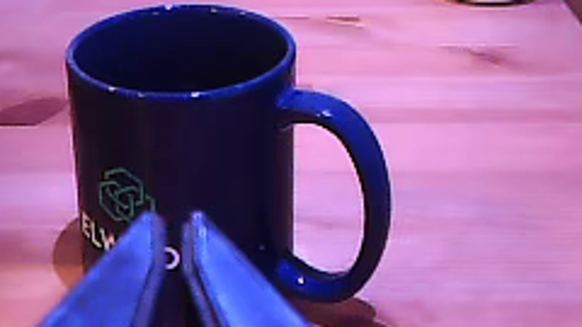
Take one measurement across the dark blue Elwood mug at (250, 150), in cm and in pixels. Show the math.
Real size ≈ 11.0 cm
Opposite edges: (70, 106), (388, 184)
Apparent size = √((388 - 70)² + (184 - 106)²) = 327 px
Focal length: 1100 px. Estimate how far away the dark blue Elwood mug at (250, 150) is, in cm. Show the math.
Depth = focal length · real size / apparent size = 1100 · 11.0 / 327 = 37.0 cm
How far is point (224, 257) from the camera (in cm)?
11.6
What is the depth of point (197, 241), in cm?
12.1
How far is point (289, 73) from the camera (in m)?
0.37
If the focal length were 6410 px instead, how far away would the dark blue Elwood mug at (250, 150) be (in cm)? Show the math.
Depth = focal length · real size / apparent size = 6410 · 11.0 / 327 = 215.6 cm
